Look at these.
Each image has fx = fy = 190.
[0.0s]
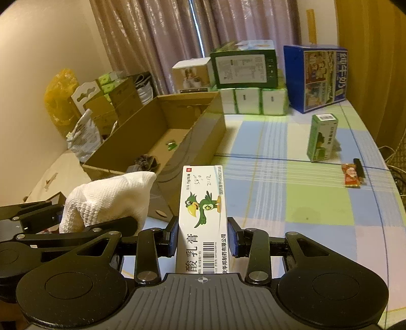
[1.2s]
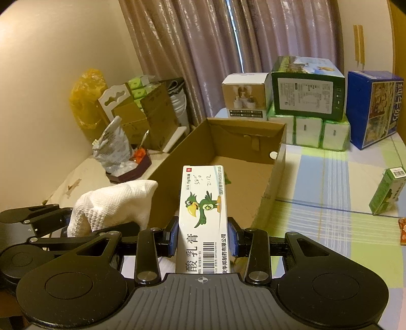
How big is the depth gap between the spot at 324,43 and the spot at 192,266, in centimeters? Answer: about 80.1 cm
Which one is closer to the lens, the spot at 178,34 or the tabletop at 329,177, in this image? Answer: the tabletop at 329,177
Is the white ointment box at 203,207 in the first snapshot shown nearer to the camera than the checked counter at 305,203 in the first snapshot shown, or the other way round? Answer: the white ointment box
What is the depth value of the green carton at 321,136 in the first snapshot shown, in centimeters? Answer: about 35.5 cm
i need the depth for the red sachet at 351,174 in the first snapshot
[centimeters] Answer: about 33.7 cm
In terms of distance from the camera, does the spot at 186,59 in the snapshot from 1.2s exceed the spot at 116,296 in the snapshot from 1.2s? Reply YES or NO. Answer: YES
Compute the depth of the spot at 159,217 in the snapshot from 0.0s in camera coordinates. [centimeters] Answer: about 37.2 cm
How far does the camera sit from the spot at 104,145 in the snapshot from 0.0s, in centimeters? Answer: about 41.0 cm
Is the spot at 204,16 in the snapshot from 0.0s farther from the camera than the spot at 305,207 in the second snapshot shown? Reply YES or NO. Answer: YES
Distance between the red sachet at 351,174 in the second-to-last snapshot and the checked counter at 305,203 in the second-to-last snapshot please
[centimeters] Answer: about 14.7 cm
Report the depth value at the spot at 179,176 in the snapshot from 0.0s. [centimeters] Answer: about 33.8 cm
